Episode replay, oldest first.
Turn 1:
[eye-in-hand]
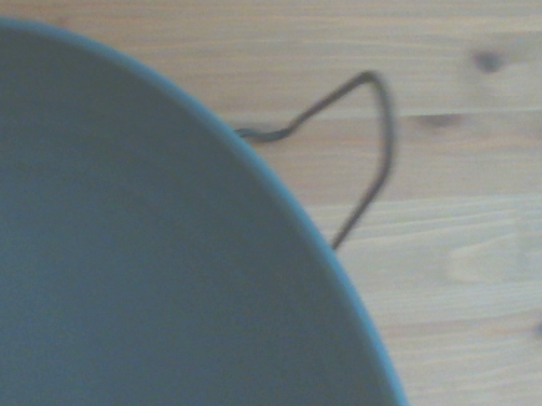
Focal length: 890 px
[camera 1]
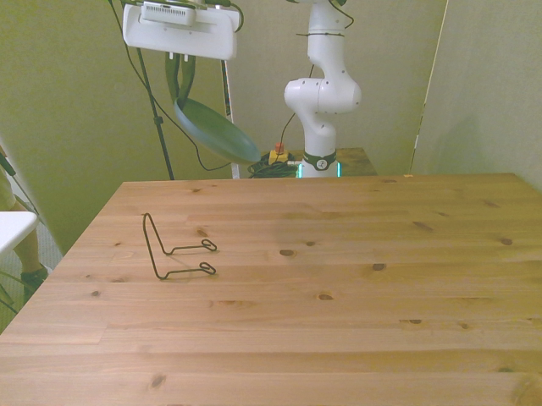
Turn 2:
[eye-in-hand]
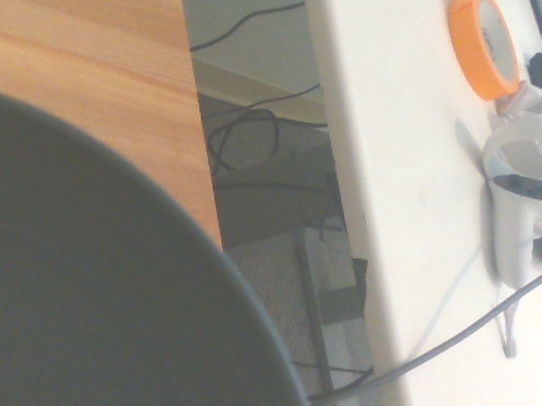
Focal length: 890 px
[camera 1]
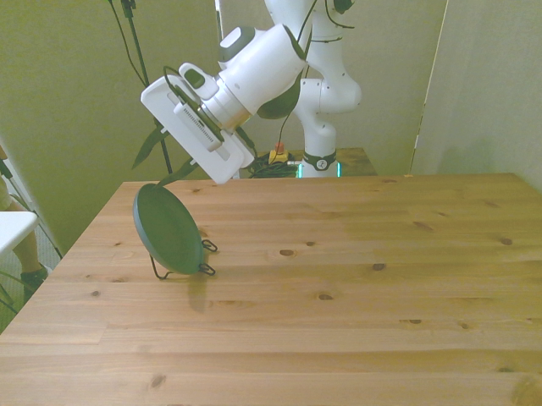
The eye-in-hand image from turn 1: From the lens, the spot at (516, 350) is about 0.476 m away.
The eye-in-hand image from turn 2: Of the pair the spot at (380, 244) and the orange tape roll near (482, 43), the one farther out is the orange tape roll near (482, 43).
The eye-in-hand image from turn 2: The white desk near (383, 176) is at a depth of 0.628 m.
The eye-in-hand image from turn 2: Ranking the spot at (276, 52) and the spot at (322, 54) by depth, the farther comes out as the spot at (276, 52).
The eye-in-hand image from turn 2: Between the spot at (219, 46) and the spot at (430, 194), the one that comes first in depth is the spot at (430, 194).
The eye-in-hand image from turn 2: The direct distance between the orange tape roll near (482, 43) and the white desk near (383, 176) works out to 0.252 m.
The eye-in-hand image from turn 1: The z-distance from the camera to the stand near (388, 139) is 0.485 m.
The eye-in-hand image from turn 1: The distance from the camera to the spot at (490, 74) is 0.508 m.
